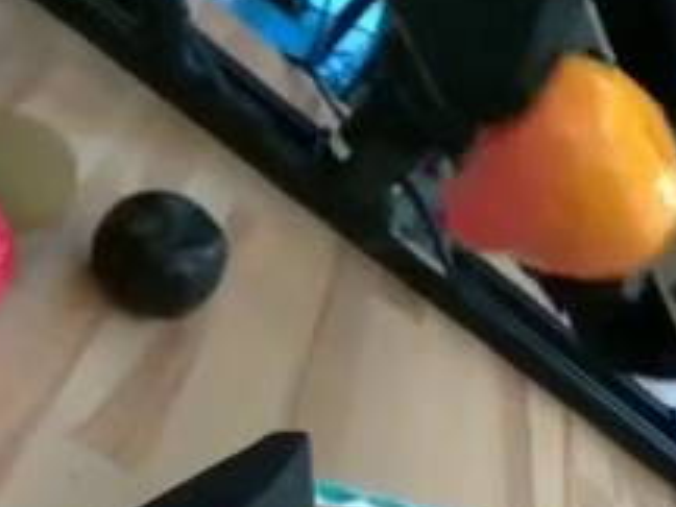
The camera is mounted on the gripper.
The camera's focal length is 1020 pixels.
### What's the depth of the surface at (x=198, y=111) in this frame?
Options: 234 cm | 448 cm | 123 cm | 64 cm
64 cm

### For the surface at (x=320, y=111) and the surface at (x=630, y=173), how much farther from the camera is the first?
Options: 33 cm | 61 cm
61 cm

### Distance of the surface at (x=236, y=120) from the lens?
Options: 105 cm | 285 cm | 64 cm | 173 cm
64 cm

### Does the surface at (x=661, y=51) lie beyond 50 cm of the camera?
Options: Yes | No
No

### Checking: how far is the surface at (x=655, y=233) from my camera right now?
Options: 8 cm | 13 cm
13 cm

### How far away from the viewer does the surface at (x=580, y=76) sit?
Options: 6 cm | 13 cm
13 cm

